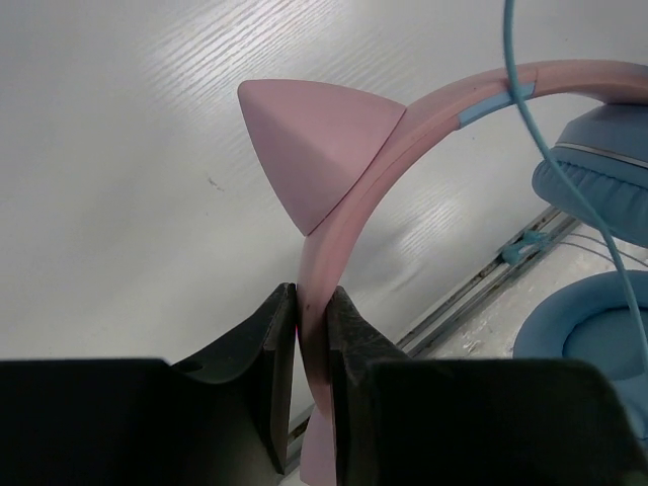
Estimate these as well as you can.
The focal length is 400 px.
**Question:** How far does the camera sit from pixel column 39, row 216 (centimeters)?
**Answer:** Somewhere near 26.3 centimeters.

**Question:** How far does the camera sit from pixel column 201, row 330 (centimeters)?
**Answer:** Somewhere near 29.8 centimeters.

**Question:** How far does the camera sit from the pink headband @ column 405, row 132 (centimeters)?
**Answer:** Somewhere near 11.4 centimeters.

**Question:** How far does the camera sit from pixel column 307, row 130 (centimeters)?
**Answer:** Somewhere near 11.4 centimeters.

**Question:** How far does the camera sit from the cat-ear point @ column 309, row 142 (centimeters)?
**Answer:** Somewhere near 11.4 centimeters.

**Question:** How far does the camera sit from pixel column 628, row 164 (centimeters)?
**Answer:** Somewhere near 11.9 centimeters.

